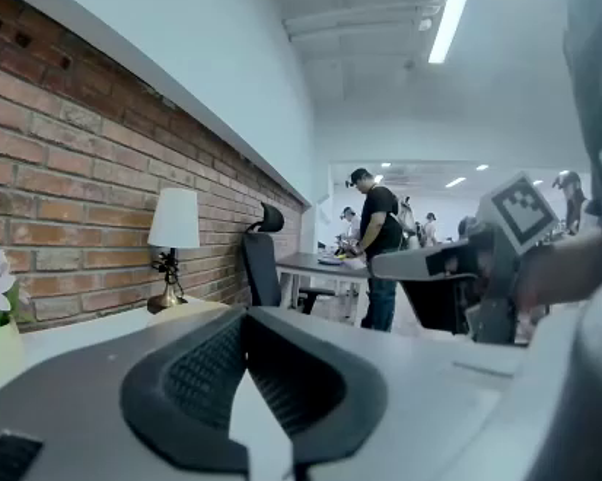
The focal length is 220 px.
Estimate how far the spot at pixel (153, 248) lies from the spot at pixel (389, 25) in the physical scene. Give it in m.
=> 2.44m
Camera-wise, the spot at pixel (303, 115) or the spot at pixel (174, 140), which is closer?
=> the spot at pixel (174, 140)
The spot at pixel (435, 121) is how far from the camera (m)?
=> 2.77m
Range to the spot at pixel (420, 163) (m)?
=> 3.02m
From the spot at pixel (435, 121), how far is the spot at pixel (174, 140) (m)?
=> 3.45m
Would you say the spot at pixel (389, 25) or the spot at pixel (153, 248) is farther from the camera?
=> the spot at pixel (389, 25)
The spot at pixel (163, 155) — depth (m)?
=> 0.60m
Say how far the spot at pixel (163, 155) is from the spot at pixel (420, 163). Give it in m.
=> 3.35m
